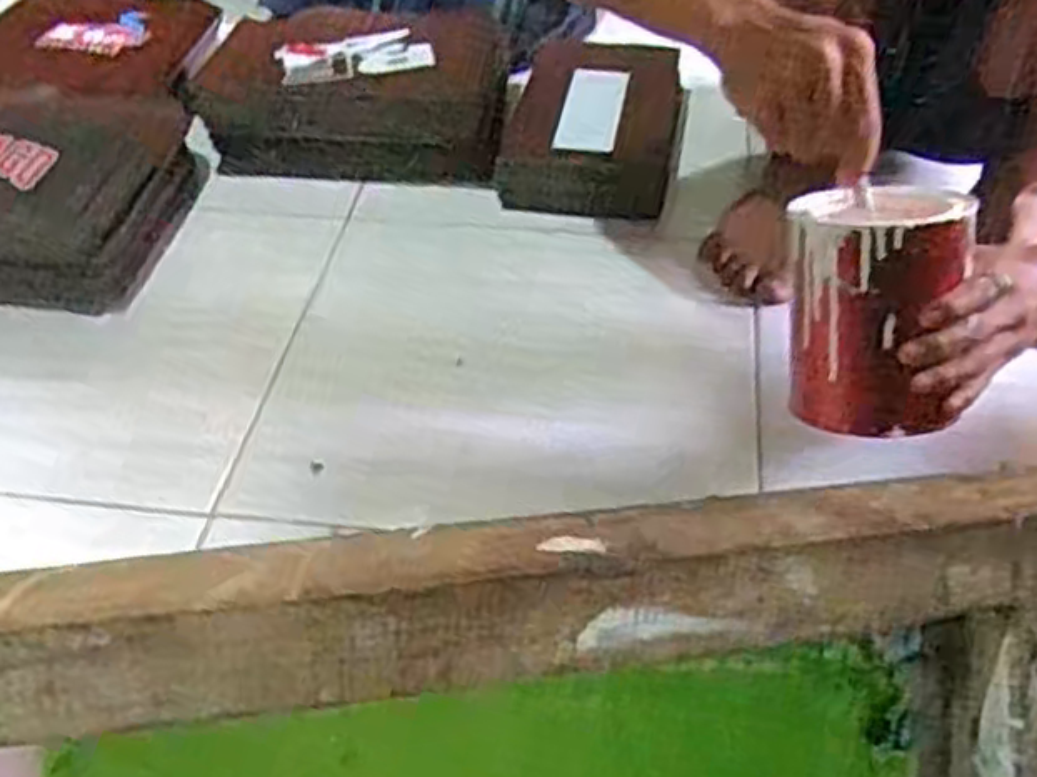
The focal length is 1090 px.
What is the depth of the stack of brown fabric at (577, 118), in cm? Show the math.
Edge pixels: (503, 132), (682, 132)
Real size ≈ 18.4 cm
Apparent size = 682 - 503 = 179 px
Depth = focal length * real size / apparent size = 1090 * 18.4 / 179 = 112.0 cm
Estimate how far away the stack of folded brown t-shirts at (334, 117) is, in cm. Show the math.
Edge pixels: (190, 92), (504, 97)
Real size ≈ 32.6 cm
Apparent size = sqrt((504 - 190)^2 + (97 - 92)^2) = 314 px
Depth = focal length * real size / apparent size = 1090 * 32.6 / 314 = 113.2 cm
